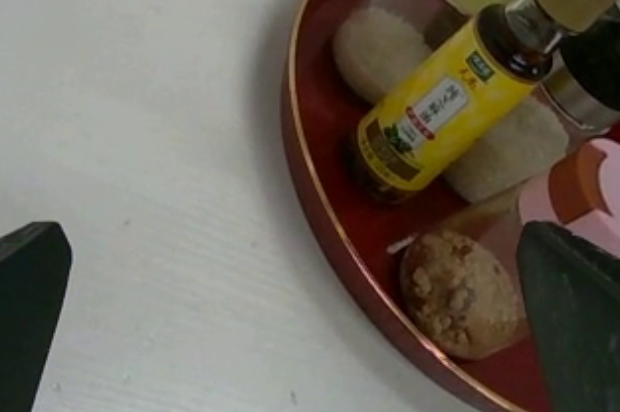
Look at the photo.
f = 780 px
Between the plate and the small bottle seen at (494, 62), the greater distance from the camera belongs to the plate.
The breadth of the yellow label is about 3.9 cm.
